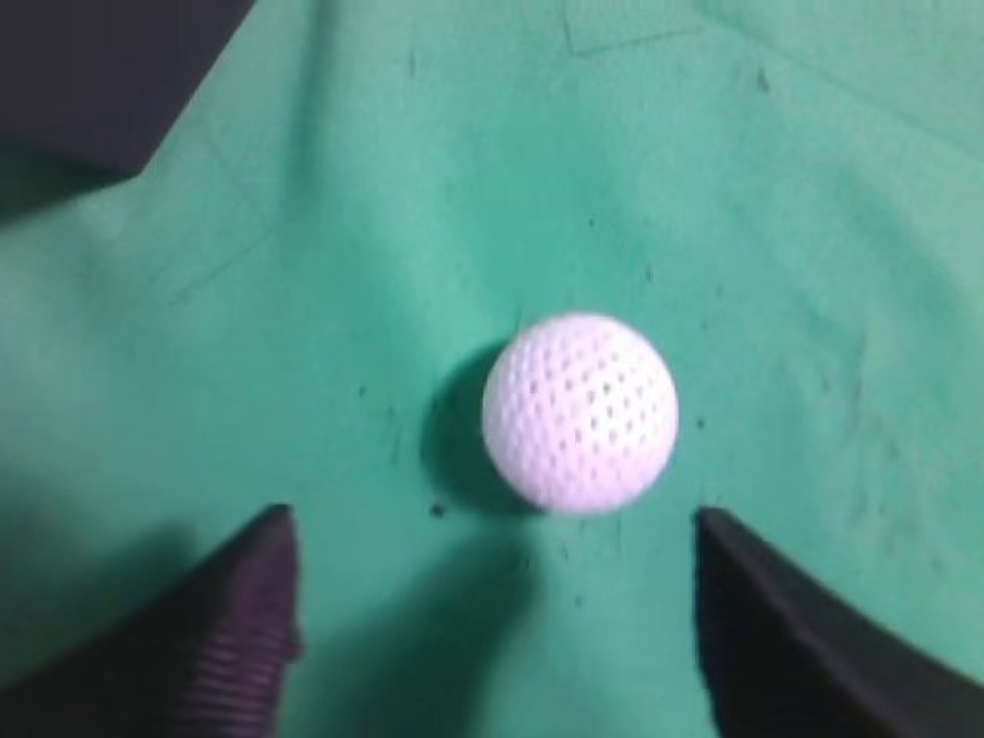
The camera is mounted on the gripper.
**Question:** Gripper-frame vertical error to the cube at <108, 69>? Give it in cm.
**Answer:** Move 6.0 cm up.

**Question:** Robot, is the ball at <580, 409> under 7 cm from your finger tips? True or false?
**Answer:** true

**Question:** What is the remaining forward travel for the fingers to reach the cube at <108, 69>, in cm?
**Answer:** 5.4 cm from the fingertips.

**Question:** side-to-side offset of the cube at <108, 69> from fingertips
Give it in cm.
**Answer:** Around 7.0 cm left.

